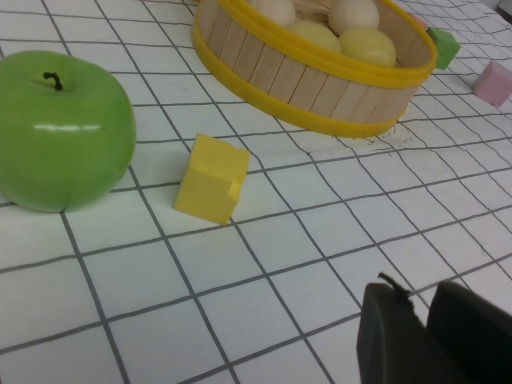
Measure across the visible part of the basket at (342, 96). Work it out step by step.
True size ≈ 18.7 cm
Opposite edges: (207, 68), (432, 68)
Apparent size = 432 − 207 = 225 px
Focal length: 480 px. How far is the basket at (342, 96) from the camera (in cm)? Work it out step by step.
Depth = focal length × true size / apparent size = 480 × 18.7 / 225 = 39.9 cm
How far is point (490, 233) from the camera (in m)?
0.373
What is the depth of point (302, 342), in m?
0.248
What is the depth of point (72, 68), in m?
0.234
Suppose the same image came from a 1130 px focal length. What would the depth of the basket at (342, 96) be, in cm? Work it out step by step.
Depth = focal length × true size / apparent size = 1130 × 18.7 / 225 = 93.9 cm
